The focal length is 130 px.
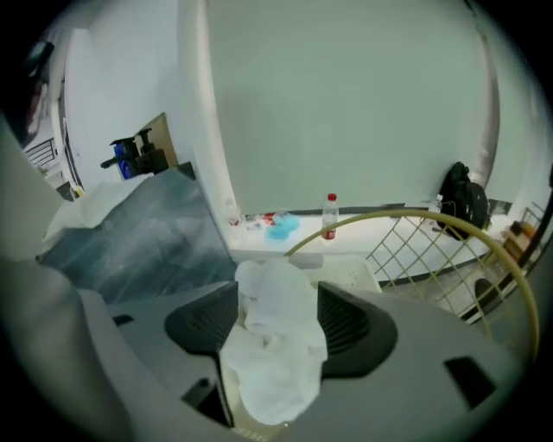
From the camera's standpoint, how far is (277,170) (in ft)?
1.75

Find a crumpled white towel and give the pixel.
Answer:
(276,346)

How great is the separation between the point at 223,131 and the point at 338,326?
62.9 centimetres

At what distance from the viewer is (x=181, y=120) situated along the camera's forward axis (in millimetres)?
306

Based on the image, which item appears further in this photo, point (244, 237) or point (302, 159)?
point (244, 237)

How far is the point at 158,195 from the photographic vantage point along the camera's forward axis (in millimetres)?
258

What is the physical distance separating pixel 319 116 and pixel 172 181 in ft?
1.81

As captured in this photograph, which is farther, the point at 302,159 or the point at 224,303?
the point at 302,159

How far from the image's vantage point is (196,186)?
0.39m

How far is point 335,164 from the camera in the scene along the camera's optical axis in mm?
509

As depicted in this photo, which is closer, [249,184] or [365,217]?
[365,217]

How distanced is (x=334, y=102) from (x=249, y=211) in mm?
609

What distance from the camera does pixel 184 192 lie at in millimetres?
342

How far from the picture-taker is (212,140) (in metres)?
0.43

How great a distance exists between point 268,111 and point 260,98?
61 mm

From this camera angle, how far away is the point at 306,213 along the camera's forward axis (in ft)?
2.36

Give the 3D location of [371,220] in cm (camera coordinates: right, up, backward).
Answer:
(52.7, -1.5, -63.2)

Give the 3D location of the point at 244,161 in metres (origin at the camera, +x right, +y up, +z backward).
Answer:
(-0.137, 0.237, -0.514)
